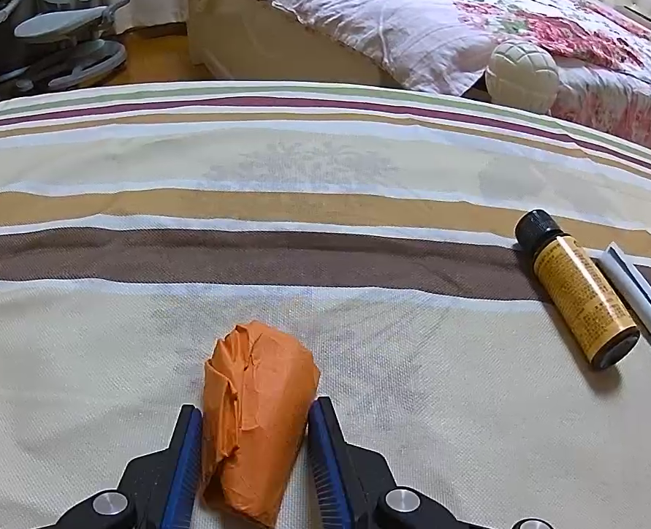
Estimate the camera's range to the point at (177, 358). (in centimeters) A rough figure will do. 13 cm.
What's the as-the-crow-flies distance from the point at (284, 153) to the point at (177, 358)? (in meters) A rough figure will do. 0.13 m.
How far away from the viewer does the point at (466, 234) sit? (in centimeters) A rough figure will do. 19 cm.
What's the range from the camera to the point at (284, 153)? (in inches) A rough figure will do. 9 in.
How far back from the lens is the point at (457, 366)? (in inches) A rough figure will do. 6 in.
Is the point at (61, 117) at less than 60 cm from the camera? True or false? True.
